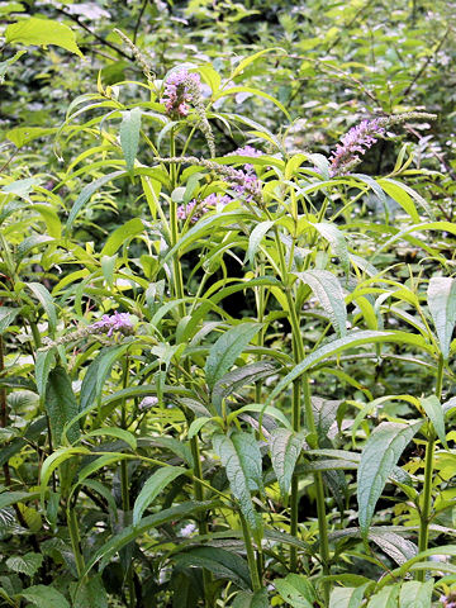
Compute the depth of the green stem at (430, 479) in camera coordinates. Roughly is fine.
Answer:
81 cm.
